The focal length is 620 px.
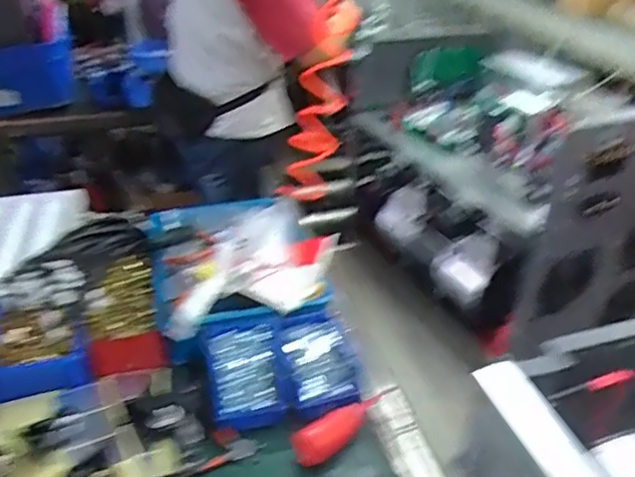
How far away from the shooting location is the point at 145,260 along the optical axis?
1153 mm

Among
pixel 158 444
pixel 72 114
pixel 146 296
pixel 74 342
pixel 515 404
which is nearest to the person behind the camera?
pixel 515 404

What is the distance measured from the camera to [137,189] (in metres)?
2.497

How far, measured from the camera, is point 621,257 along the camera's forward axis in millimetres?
945

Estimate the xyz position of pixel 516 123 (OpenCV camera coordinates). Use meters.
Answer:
(0.296, -0.171, 0.912)

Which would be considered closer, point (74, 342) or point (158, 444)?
point (158, 444)

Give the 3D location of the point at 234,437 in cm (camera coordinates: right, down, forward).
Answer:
(-11.6, 27.9, 86.5)

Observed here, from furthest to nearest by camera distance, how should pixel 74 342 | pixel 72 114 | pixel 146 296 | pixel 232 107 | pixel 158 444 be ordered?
pixel 72 114 > pixel 232 107 > pixel 146 296 > pixel 74 342 > pixel 158 444

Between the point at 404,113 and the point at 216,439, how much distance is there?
0.666 m

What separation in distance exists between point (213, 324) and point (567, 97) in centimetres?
71.8

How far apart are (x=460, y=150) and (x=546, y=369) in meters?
0.504

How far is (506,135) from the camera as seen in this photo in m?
0.914

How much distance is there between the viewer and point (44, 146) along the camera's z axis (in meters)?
2.376

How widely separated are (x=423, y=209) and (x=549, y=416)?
2.131 ft

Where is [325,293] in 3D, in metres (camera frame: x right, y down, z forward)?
(0.014, 0.093, 1.037)

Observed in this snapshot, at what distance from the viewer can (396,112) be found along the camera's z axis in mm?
1191

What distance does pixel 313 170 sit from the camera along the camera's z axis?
1.587 m

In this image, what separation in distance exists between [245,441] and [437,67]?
30.17 inches

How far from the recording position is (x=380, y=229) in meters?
1.253

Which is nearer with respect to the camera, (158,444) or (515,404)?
(515,404)

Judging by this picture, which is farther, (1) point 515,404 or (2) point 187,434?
(2) point 187,434

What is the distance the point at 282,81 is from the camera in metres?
1.674

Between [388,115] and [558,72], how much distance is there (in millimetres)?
321
